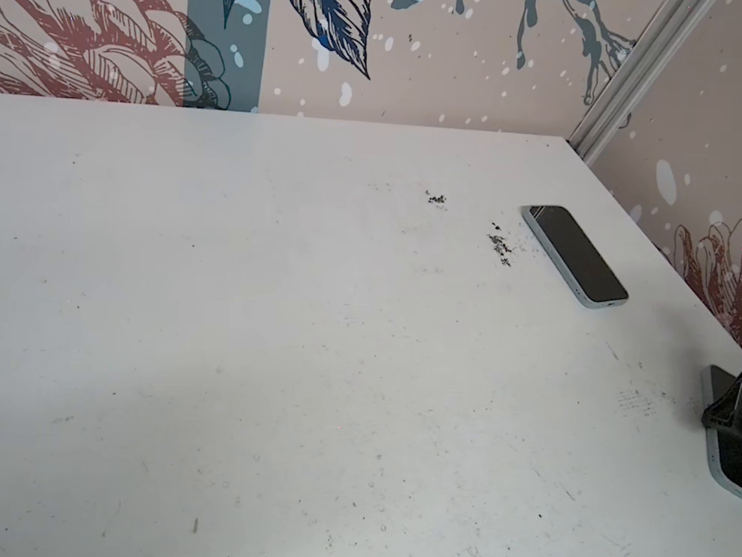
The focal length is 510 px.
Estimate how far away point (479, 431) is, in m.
0.426
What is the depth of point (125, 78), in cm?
53.4
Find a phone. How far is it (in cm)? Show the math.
Position in the image: (565, 241)
Edge pixels: (537, 205), (609, 305)
Size in the image = √((609 - 537)² + (305 - 205)²) = 123 px
True size ≈ 14.6 cm
Depth = focal length · true size / size in the image = 510 · 14.6 / 123 = 60.5 cm
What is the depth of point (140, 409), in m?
0.346
